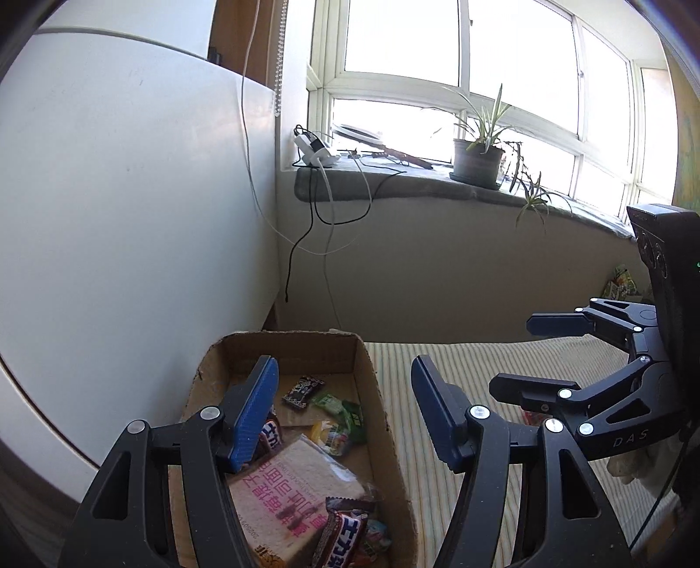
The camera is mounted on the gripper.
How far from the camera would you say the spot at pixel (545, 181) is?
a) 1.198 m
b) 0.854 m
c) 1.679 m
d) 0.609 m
a
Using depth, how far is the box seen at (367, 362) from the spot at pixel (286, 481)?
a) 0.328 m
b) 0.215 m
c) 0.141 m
c
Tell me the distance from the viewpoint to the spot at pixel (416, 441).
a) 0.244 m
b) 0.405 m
a
